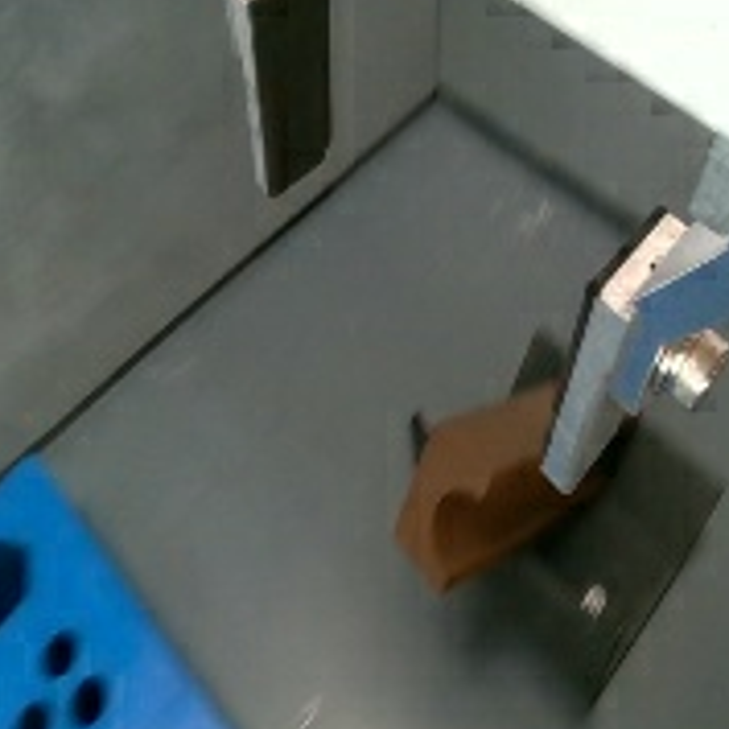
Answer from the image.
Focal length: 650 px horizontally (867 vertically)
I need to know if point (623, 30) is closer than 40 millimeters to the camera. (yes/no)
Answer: no
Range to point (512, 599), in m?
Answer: The estimated depth of point (512, 599) from the camera is 0.318 meters.
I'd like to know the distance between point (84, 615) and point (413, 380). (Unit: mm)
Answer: distance from point (84, 615) to point (413, 380) is roughly 219 millimeters
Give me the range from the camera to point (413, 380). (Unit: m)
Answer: In camera coordinates, point (413, 380) has a depth of 0.421 meters.
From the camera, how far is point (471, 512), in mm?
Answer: From the lens, point (471, 512) is about 273 millimeters away.
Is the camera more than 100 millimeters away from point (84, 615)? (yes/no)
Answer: yes
